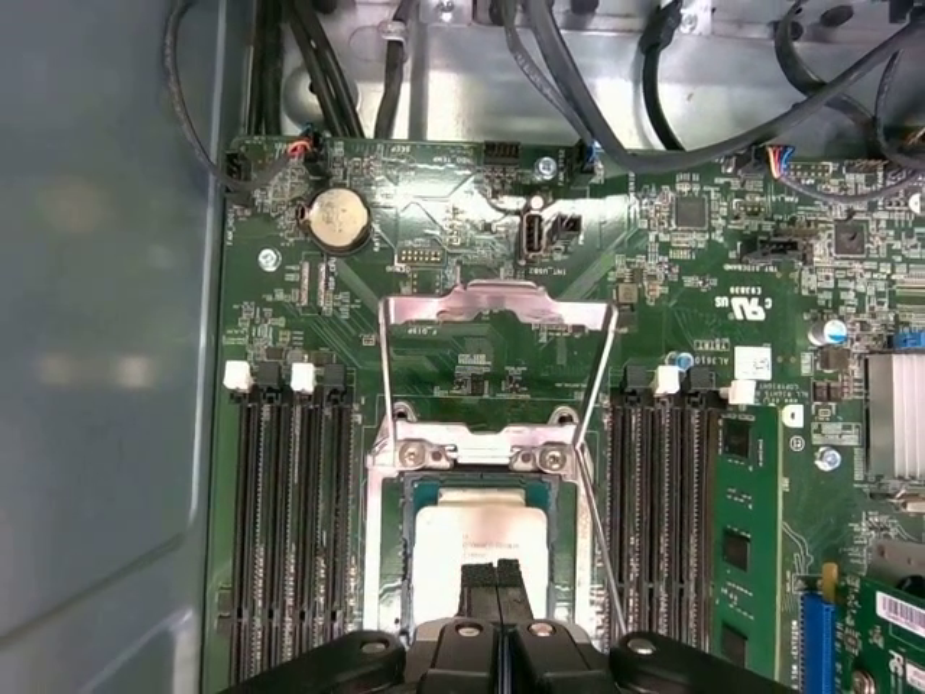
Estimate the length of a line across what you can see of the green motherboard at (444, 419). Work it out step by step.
True span ≈ 22.4 cm
Edges: (215, 413), (866, 432)
Apparent span = √((866 - 215)² + (432 - 413)²) = 651 px
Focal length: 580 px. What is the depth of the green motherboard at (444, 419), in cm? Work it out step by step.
Depth = focal length · true span / apparent span = 580 · 22.4 / 651 = 20.0 cm
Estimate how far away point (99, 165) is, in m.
0.129
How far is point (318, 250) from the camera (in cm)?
19.7
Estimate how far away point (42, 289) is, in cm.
11.2
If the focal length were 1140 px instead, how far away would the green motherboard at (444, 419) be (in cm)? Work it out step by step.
Depth = focal length · true span / apparent span = 1140 · 22.4 / 651 = 39.2 cm
